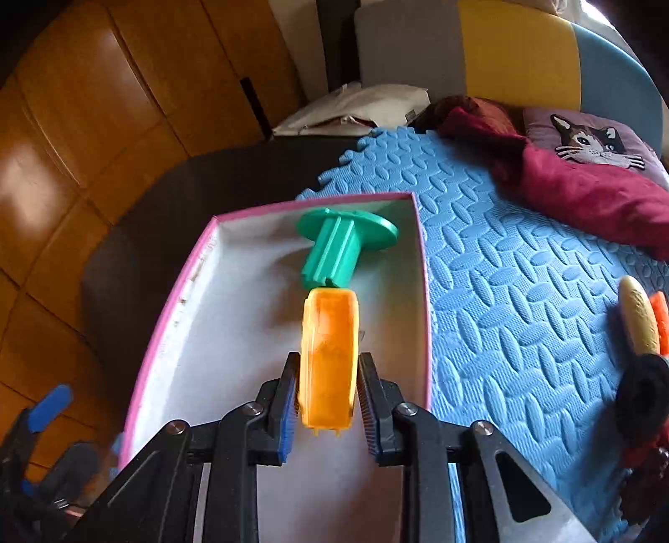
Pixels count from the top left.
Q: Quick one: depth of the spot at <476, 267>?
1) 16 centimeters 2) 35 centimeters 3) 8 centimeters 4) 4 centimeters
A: 1
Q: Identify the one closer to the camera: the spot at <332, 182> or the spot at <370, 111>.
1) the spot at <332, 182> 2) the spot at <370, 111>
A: 1
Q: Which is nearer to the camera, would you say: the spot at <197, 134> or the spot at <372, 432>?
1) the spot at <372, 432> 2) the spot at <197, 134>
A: 1
